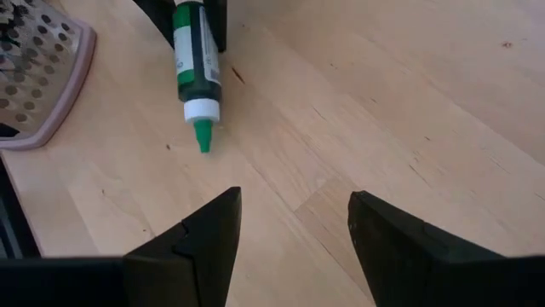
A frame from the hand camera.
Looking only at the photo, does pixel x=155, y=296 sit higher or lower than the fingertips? In the photo, pixel x=155, y=296 appears lower than the fingertips.
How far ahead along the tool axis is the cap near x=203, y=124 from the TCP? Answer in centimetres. Around 11.2 cm to go.
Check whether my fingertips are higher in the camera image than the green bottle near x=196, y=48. No.
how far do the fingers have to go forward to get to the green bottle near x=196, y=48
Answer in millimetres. About 134 mm, forward only.
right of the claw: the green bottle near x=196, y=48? no
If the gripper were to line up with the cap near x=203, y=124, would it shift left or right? Left, I think.
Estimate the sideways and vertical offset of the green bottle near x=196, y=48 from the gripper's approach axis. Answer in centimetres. It's 6.9 cm left and 5.6 cm up in the gripper's frame.
